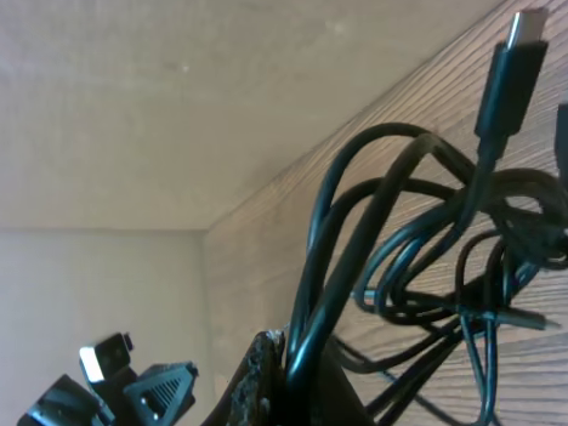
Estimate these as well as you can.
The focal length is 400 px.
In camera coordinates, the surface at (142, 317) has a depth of 1024 millimetres.
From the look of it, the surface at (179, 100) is 423 millimetres from the camera.
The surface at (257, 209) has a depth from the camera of 775 millimetres.
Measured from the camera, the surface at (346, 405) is 61 millimetres away.
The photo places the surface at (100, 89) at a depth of 391 millimetres.
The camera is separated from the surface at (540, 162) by 290 millimetres.
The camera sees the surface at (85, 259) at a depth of 998 millimetres.
